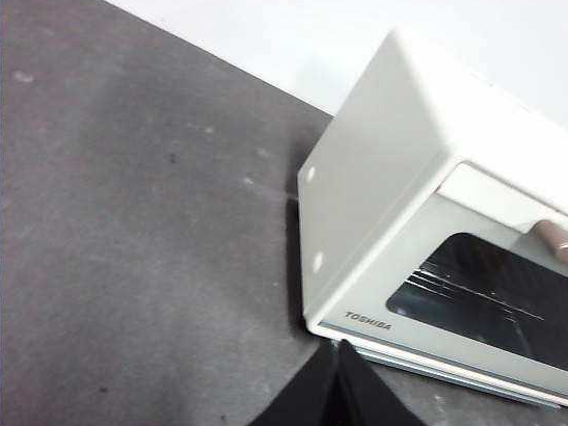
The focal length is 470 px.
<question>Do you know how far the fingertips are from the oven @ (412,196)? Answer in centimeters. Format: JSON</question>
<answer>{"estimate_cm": 17.5}</answer>
